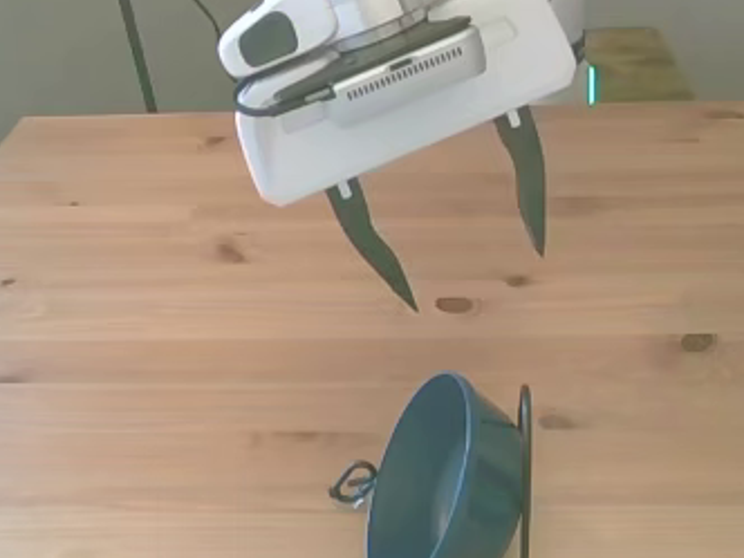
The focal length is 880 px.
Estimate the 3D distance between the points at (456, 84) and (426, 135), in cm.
3.4
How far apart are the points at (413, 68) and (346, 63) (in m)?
0.039
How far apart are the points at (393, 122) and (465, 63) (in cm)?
5.2
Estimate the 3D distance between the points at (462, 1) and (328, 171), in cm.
12.3
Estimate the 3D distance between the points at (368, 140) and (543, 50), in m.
0.112
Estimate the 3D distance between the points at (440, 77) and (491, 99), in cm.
3.3
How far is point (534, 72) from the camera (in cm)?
50.5
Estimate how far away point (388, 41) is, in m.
0.475
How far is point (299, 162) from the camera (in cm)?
50.1
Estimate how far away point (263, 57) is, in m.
0.466
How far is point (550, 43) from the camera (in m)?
0.501
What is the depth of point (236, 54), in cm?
46.5
